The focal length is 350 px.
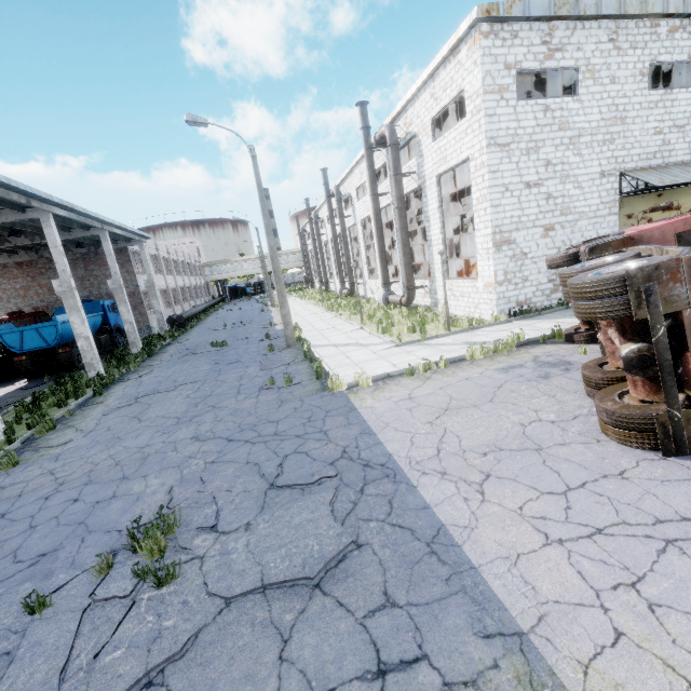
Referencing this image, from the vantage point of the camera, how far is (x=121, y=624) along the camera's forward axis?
3717mm

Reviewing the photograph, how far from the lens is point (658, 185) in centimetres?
1367

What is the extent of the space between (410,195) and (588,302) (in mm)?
18886

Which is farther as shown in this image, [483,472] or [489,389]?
[489,389]

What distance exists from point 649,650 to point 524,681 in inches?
42.1

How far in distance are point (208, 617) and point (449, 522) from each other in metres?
2.98

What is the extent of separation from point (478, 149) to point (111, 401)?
55.8 ft

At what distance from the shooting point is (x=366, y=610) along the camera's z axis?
11.5 feet

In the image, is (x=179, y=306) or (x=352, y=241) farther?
(x=179, y=306)

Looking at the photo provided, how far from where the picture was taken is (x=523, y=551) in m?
3.88

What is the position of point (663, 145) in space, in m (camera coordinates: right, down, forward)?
(14.05, -8.85, 15.27)

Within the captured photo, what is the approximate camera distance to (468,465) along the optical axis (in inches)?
218

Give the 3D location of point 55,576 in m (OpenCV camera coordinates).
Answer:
(-3.82, 3.04, 4.56)

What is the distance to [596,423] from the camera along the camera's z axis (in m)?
6.10

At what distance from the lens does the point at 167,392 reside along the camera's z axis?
491 inches

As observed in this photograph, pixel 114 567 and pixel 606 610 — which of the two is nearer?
pixel 606 610

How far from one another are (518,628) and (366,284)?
30187 millimetres

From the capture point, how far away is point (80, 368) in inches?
782

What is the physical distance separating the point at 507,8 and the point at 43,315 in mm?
35019

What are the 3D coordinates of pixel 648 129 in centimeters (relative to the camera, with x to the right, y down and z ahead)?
(1309, -935, 1493)

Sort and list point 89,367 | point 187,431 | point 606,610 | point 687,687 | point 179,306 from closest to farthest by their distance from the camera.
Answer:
point 687,687 < point 606,610 < point 187,431 < point 89,367 < point 179,306

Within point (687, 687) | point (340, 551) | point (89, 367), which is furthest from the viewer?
point (89, 367)

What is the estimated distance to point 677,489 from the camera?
4.37 metres
